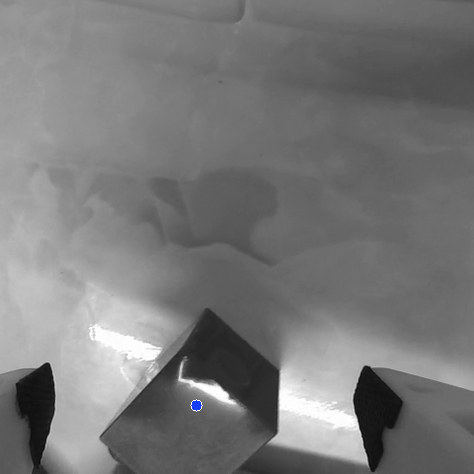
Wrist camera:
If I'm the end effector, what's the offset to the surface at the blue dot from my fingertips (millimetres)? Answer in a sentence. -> Go 2 mm to the left, 15 mm down and 8 mm forward.
